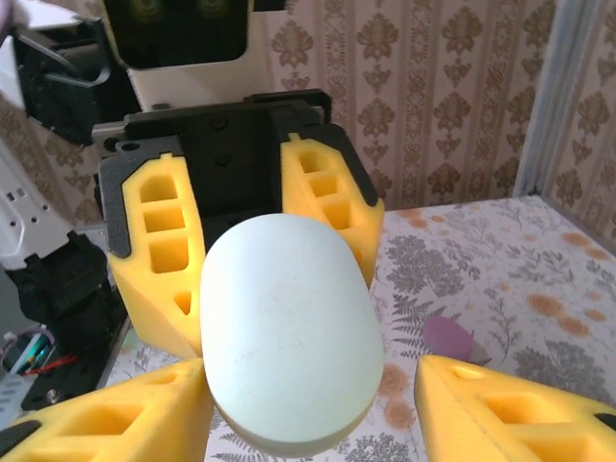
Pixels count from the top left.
> In this image, is the spot at x=109, y=307 over 100 centimetres away from the camera? Reply YES or NO.
NO.
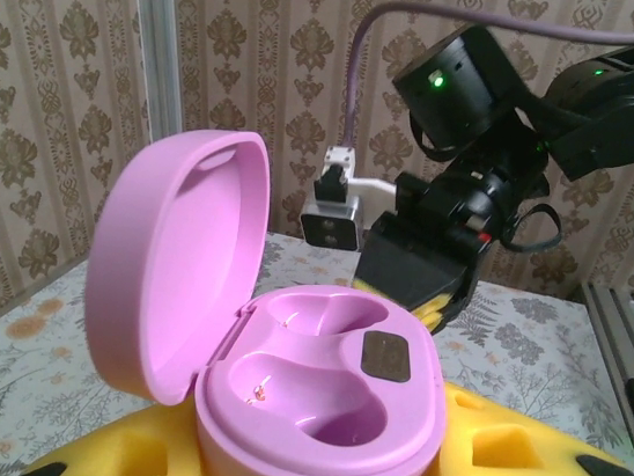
> In this image, is the spot at x=249, y=408 over 20 centimetres away from the camera? Reply YES or NO.
NO.
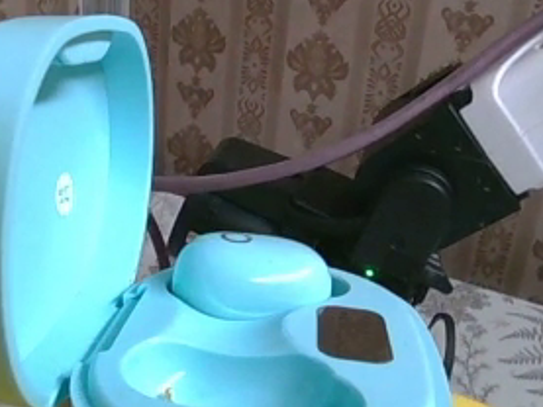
> In this image, is the spot at x=510, y=235 over 200 centimetres away from the camera? Reply YES or NO.
NO.
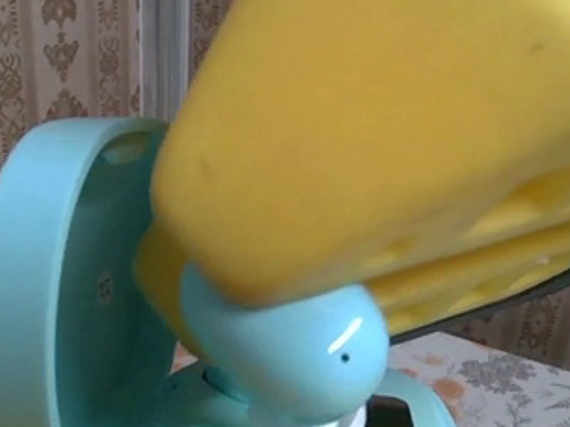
> In this image, is the spot at x=483, y=329 over 100 centimetres away from the camera? Reply YES or NO.
NO.
